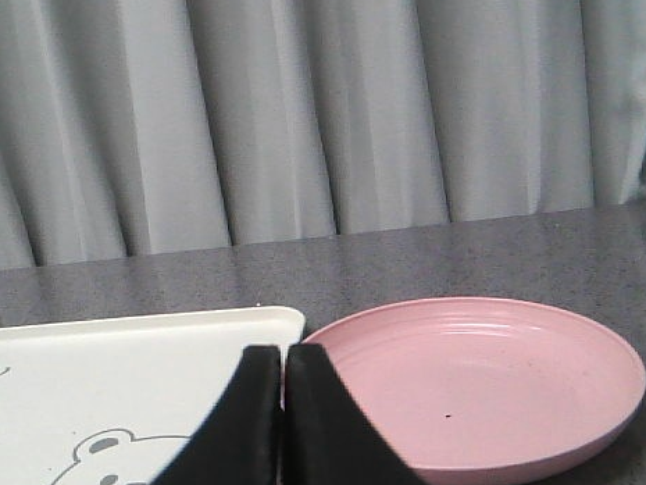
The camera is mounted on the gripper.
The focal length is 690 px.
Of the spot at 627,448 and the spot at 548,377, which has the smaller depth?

spot at 627,448

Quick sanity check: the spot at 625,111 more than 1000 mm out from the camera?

No.

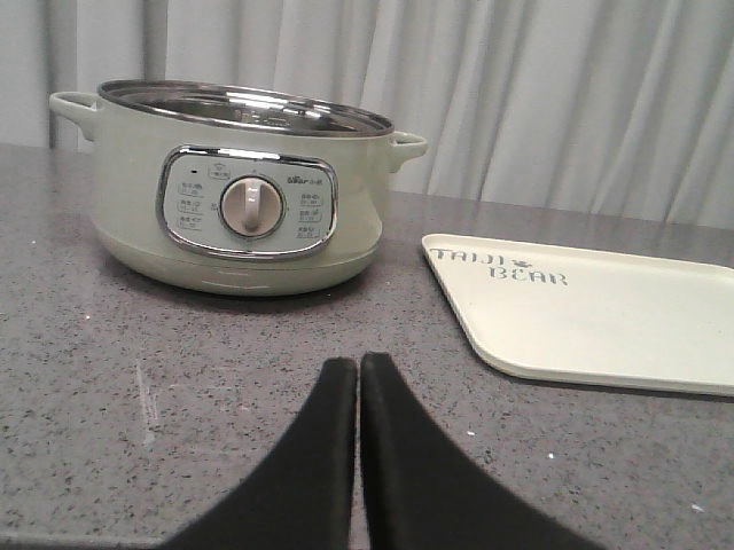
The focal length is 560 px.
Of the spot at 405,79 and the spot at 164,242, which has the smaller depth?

spot at 164,242

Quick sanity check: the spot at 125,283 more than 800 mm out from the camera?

No.

